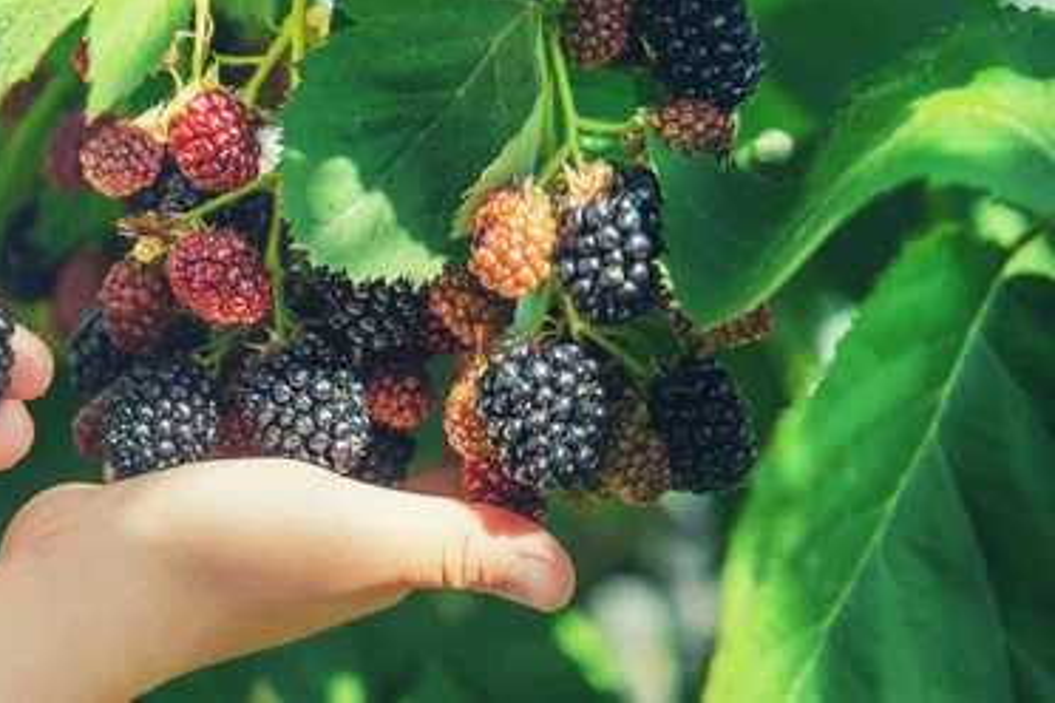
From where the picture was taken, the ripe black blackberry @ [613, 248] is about 18.2 in away.
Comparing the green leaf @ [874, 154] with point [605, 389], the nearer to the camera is the green leaf @ [874, 154].
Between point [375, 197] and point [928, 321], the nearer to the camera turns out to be point [928, 321].
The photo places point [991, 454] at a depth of 16.2 in.
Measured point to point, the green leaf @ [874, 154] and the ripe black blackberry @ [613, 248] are 2.4 in apart.
